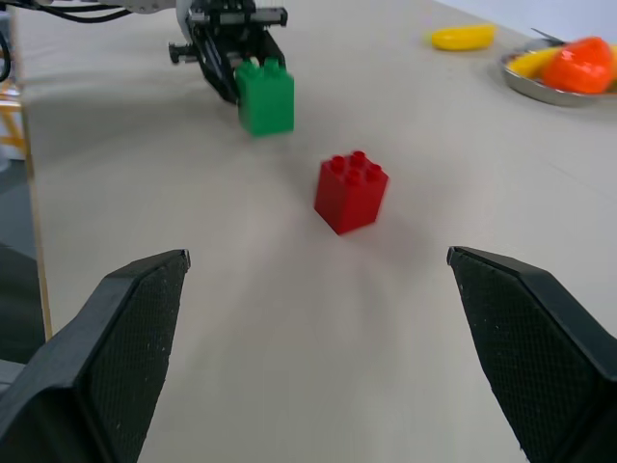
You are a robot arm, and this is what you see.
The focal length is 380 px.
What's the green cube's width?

The green cube is approximately 1.6 in in width.

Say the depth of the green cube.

The green cube sits 11.0 in from the camera.

